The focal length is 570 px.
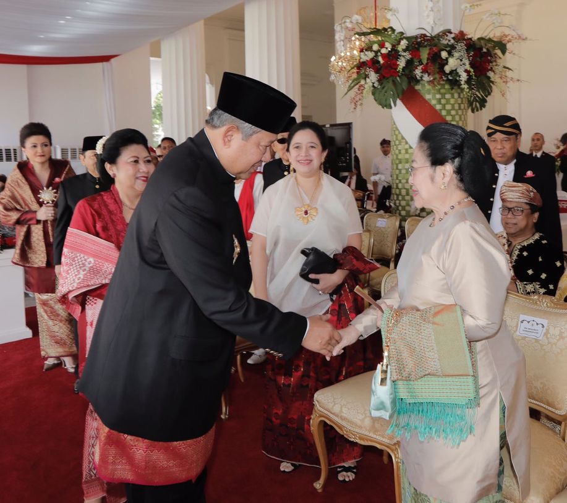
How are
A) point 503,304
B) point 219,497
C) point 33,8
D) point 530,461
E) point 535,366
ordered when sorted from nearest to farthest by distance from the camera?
point 503,304, point 530,461, point 535,366, point 219,497, point 33,8

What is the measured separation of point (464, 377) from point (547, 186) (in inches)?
105

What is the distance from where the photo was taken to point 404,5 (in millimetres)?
4285

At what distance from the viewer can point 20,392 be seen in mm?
3889

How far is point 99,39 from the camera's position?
24.1 feet

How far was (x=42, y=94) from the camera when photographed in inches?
393

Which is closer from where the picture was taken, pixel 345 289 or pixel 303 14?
pixel 345 289

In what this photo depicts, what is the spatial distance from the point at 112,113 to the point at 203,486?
938 cm

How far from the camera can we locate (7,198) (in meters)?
4.27

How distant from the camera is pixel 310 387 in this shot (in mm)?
2793

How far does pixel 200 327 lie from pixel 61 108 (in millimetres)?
9631

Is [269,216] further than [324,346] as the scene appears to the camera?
Yes

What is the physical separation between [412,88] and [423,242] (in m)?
2.91

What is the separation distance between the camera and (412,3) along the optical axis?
4227 mm

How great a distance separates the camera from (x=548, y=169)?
3846mm

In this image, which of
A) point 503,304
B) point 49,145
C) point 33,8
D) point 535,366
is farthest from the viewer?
point 33,8

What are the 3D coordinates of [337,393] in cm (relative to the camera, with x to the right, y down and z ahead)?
(24, 62, 249)

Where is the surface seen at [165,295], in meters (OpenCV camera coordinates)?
(-0.34, 0.13, 1.66)

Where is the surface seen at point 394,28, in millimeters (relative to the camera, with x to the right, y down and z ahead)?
(827, -1671, 4266)

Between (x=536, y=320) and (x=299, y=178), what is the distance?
1.27 metres

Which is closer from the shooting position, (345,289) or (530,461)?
(530,461)

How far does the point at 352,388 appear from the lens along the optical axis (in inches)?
98.4

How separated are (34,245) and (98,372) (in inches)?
114
